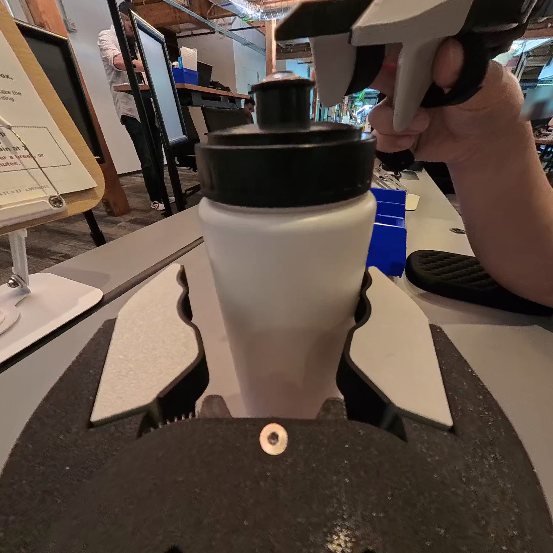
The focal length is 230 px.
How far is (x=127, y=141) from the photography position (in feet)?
14.288

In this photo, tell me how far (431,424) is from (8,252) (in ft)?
9.863

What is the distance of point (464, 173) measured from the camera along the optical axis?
229 millimetres

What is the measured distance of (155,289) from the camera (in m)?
0.099

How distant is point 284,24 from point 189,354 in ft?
0.637

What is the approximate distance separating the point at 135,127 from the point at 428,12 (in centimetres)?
306.7

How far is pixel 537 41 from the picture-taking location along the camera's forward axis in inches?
181.45

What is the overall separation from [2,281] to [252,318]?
2417mm

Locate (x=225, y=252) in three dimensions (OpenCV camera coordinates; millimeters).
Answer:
(-19, -9, 85)

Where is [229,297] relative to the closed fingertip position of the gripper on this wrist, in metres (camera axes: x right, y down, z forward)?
(-0.019, 0.016, -0.047)

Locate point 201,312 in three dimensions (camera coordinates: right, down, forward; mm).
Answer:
(-99, 48, 306)

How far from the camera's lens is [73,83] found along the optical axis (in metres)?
0.665

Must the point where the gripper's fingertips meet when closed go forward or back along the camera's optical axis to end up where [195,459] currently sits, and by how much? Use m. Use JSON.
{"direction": "back", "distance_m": 0.098}

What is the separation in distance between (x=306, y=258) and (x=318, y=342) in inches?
1.67

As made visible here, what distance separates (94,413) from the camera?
2.23 inches

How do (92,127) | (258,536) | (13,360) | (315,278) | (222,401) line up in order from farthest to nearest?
1. (92,127)
2. (13,360)
3. (315,278)
4. (222,401)
5. (258,536)

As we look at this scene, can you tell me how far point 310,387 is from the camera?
0.116m

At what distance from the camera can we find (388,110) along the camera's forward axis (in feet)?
0.593

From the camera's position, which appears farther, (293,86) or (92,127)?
(92,127)

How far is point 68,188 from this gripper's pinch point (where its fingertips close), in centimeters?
27.4

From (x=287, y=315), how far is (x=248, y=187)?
0.159ft

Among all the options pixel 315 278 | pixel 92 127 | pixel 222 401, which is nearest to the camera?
pixel 222 401

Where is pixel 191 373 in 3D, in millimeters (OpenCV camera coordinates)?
(-25, 28, 67)

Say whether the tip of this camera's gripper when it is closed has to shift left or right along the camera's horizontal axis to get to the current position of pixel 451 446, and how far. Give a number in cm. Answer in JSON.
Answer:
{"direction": "right", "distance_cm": 4.1}

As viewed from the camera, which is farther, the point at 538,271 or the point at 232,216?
the point at 538,271

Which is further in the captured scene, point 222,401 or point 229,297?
point 229,297

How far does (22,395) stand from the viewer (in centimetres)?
21.1
